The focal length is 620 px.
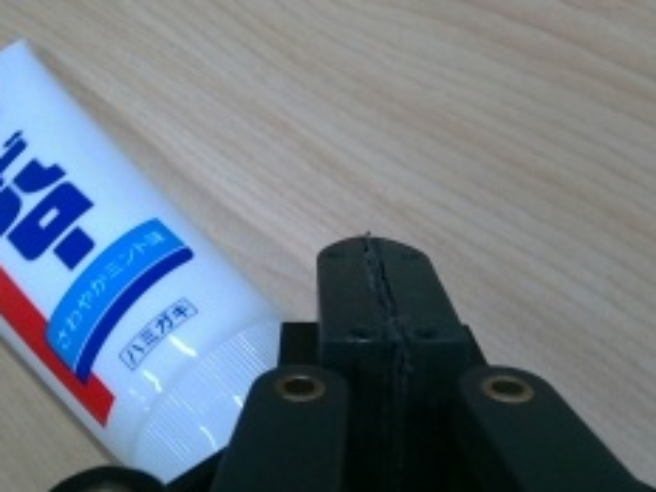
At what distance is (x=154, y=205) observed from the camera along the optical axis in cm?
13.7

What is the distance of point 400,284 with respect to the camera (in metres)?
0.095

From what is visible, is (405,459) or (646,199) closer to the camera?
(405,459)

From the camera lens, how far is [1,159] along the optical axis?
0.460 feet

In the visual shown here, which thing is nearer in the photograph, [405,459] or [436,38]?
[405,459]

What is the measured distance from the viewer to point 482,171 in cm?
15.9

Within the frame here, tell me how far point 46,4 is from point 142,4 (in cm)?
3.2

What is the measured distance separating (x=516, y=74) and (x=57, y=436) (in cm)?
14.9

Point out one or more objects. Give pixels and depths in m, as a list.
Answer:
- white toothpaste tube (43, 250): 0.131 m

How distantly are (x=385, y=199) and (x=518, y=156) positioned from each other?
37 millimetres

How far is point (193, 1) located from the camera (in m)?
0.192

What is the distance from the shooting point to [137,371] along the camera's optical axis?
12.1 centimetres

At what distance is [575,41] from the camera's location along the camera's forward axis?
0.176m

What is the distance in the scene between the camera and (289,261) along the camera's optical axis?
15.0cm

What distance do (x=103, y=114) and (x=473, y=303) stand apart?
0.115 m

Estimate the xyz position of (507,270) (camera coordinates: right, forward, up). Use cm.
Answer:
(4.2, 14.6, -0.6)

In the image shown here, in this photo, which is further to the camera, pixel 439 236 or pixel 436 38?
pixel 436 38

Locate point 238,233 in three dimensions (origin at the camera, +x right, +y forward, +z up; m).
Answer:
(-0.022, 0.154, 0.003)
